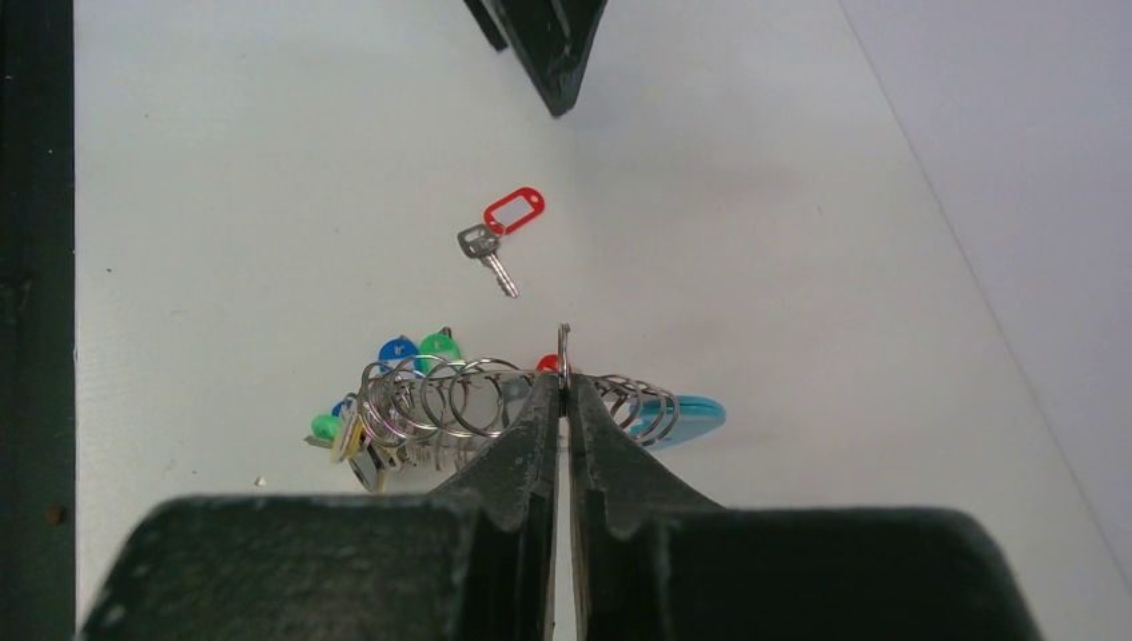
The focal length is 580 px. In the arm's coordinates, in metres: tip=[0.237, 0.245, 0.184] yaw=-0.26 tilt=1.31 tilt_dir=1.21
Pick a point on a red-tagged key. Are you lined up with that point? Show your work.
Red-tagged key: at (521, 206)
Spot straight below the gripper: (448, 477)
Gap right in the image ≈ 0.035 m
Gap up in the image ≈ 0.178 m
Image right, in the arm's axes = (cos(yaw), sin(yaw)) = (cos(-0.26), sin(-0.26)) = (0.966, -0.257)
Image up, in the arm's axes = (-sin(yaw), cos(yaw)) = (0.257, 0.966)
Move = gap right × image right + gap up × image up = 0.035 × (0.966, -0.257) + 0.178 × (0.257, 0.966) = (0.080, 0.163) m
Goal = tip + move = (0.237, 0.245) + (0.080, 0.163) = (0.317, 0.408) m
Distance to move = √(0.080² + 0.163²) = 0.182 m
Lined up (within 0.02 m)? 0.182 ≥ 0.02, so no
